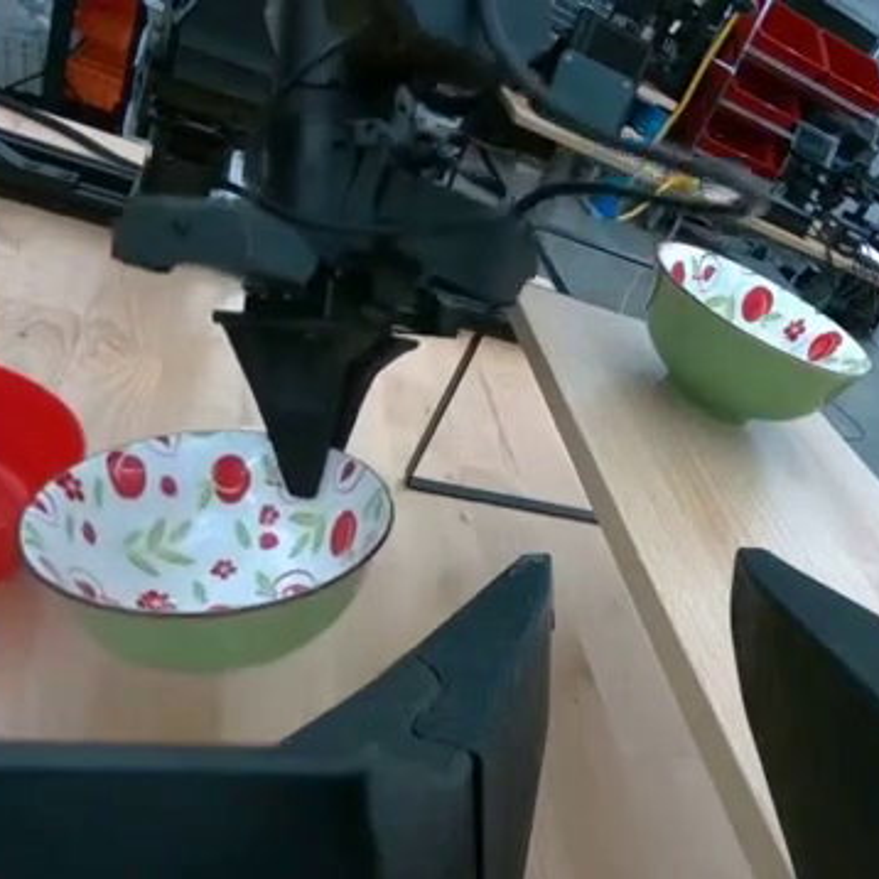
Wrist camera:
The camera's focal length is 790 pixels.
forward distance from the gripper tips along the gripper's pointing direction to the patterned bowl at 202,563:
7in.
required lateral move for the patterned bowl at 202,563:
Left.
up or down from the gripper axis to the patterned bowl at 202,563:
Down.
